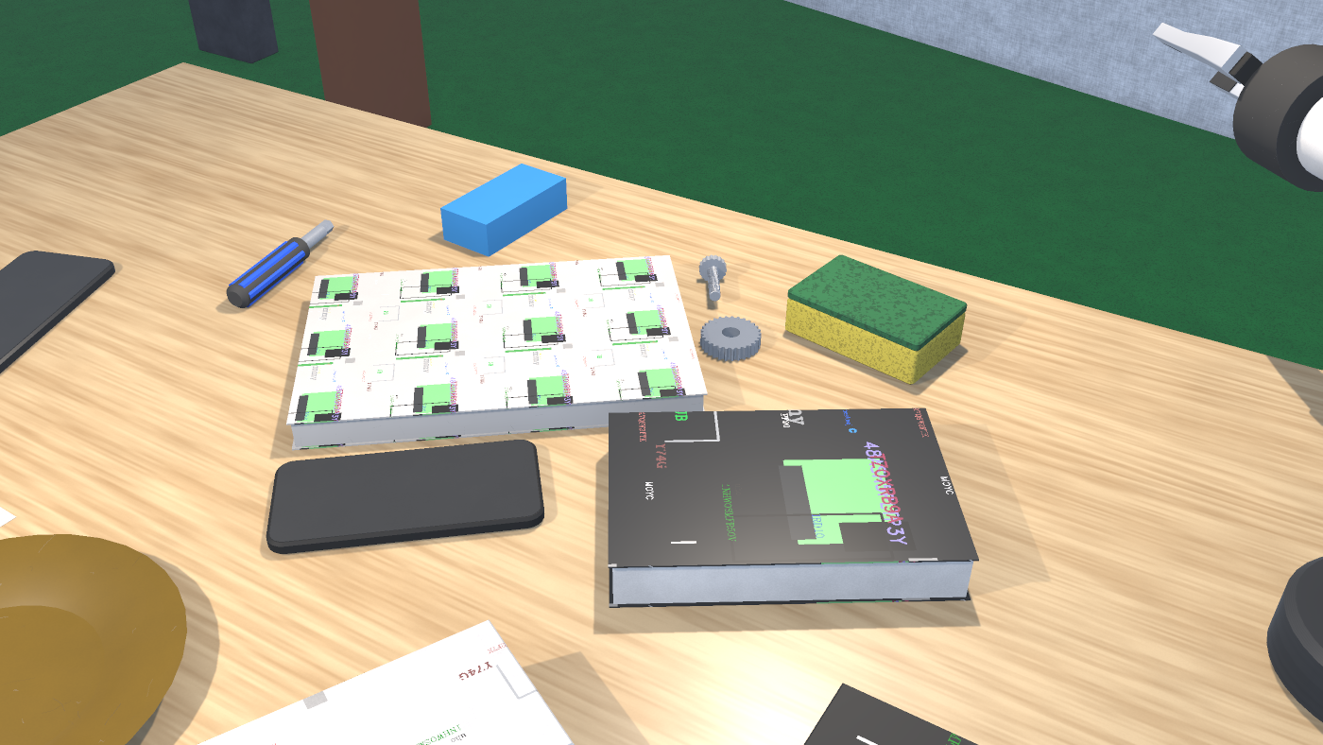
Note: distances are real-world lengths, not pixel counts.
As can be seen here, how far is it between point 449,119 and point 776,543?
9.039 ft

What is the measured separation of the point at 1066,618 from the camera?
0.596m

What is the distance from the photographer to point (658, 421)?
2.223ft

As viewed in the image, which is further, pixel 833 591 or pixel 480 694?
pixel 833 591

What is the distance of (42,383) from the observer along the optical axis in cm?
75.0

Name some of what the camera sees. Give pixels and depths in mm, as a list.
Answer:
- book (782, 509): 618 mm

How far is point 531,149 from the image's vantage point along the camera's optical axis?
9.947 ft

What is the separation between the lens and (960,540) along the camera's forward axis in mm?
601

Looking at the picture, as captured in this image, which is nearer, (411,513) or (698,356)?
(411,513)

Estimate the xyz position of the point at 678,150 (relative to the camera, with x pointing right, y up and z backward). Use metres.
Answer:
(0.041, 0.554, -3.034)

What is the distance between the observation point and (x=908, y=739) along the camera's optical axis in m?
0.429

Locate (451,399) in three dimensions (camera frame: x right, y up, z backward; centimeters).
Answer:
(-12.2, -1.6, -70.7)

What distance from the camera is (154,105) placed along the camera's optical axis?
1.100m

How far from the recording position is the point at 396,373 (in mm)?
728

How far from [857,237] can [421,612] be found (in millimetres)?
2191

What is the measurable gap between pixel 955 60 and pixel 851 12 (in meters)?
0.428

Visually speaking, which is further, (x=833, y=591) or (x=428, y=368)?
(x=428, y=368)

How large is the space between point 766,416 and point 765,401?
59 millimetres
